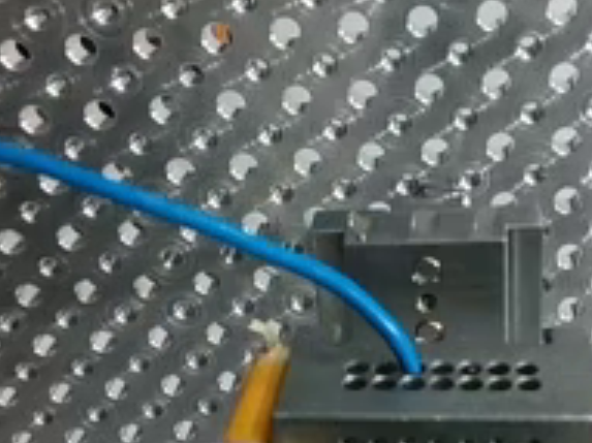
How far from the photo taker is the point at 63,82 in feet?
0.970

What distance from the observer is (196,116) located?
0.956ft

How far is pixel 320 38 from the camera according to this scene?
27.5 cm

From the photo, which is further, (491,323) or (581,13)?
(581,13)

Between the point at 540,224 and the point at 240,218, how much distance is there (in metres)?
0.148

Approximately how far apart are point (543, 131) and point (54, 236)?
161 mm

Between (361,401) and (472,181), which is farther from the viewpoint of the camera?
(472,181)

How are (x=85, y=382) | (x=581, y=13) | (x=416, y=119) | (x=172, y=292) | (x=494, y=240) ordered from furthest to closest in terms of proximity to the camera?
(x=85, y=382), (x=172, y=292), (x=416, y=119), (x=581, y=13), (x=494, y=240)

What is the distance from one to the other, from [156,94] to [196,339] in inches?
3.44

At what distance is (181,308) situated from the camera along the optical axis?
1.071ft

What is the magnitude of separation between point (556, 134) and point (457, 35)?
44 millimetres

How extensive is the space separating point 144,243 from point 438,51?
115mm

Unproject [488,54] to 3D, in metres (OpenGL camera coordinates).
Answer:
(0.056, 0.049, -0.269)

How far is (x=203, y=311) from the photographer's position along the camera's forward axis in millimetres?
322

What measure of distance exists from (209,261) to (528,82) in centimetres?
11.9

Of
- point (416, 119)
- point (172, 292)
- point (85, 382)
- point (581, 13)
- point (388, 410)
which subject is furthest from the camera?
point (85, 382)

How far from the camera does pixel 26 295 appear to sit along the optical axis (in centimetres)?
33.2

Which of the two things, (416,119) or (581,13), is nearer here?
(581,13)

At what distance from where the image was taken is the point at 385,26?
270 millimetres

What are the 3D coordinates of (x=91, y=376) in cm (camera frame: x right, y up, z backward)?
(-7.1, -5.5, -34.1)

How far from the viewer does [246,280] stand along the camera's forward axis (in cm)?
31.5

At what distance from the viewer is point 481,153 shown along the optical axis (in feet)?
0.927

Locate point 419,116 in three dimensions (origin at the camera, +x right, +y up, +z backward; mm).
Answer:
(37, 32, -280)
